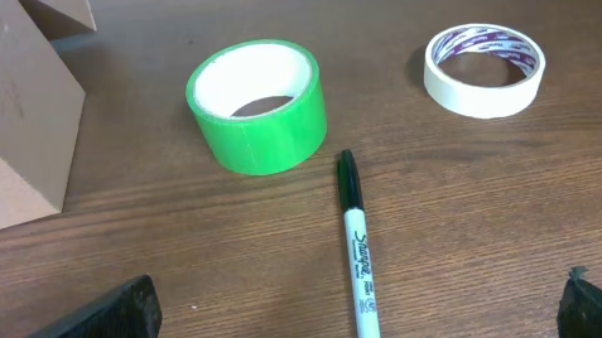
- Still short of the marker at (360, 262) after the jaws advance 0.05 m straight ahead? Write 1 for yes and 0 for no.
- 1
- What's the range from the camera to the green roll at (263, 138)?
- 0.259 m
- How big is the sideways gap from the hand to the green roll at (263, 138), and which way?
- 0.062 m left
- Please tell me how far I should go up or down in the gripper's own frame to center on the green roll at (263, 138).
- 0.031 m down
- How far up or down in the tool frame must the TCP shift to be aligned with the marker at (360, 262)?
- 0.081 m down
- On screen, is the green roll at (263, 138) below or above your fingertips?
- above
